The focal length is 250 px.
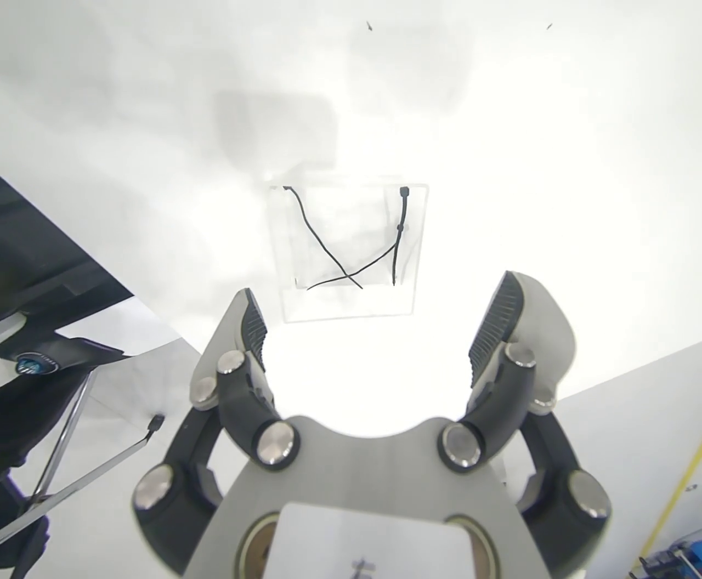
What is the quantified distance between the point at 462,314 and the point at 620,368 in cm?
24.9

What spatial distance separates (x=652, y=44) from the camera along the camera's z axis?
0.161m

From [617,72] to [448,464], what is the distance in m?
0.260

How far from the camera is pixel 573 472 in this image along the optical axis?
6.1cm

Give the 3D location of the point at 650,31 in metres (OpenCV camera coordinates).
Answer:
(0.182, -0.157, 0.157)

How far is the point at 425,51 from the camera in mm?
150

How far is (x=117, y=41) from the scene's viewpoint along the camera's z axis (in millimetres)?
131

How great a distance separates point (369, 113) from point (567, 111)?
14.2 centimetres

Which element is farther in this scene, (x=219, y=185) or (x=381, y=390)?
(x=381, y=390)

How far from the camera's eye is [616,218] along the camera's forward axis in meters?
0.217

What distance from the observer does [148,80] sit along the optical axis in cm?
14.1

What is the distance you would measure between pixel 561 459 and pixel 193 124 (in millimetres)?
233

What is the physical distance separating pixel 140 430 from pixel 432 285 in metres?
1.698

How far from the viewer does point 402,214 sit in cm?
19.4

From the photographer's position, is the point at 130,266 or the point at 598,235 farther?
the point at 598,235

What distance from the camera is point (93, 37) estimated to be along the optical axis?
0.129 meters

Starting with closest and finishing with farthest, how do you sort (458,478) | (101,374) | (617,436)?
(458,478) → (101,374) → (617,436)

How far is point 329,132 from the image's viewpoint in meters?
0.163

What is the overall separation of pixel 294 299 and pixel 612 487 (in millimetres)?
3478

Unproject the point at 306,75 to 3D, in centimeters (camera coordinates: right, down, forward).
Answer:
(-4.0, -11.9, 14.8)

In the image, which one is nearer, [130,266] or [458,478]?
[458,478]

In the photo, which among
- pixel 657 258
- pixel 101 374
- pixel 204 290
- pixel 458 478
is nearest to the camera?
pixel 458 478

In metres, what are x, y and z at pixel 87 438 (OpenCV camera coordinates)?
(-1.371, 0.807, 1.168)
